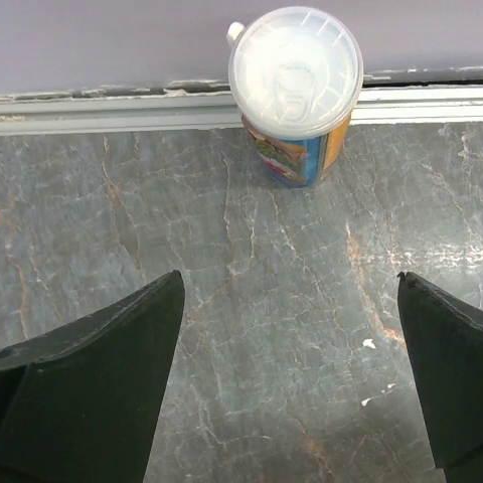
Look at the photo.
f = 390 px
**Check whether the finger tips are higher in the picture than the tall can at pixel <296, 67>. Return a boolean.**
False

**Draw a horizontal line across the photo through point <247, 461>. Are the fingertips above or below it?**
Above

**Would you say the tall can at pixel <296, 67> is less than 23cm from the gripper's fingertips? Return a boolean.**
True

